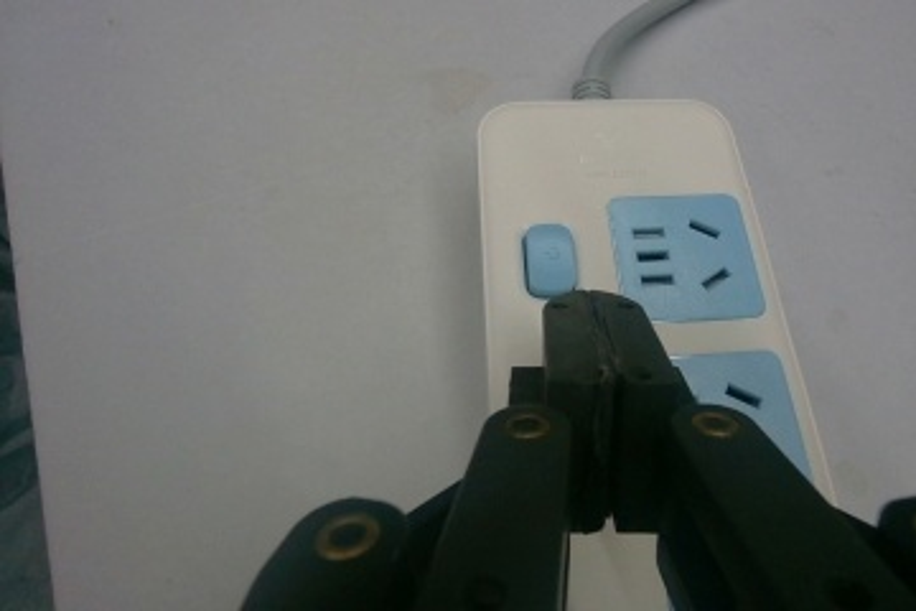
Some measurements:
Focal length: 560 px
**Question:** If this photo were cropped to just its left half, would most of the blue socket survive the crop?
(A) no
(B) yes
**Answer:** (A) no

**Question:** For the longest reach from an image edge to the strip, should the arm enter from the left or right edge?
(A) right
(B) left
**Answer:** (B) left

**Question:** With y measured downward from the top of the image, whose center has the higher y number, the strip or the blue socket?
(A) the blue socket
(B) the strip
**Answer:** (A) the blue socket

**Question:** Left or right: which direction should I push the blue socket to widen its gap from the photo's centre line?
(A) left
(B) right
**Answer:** (B) right

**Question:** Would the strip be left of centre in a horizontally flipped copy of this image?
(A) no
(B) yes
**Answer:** (B) yes

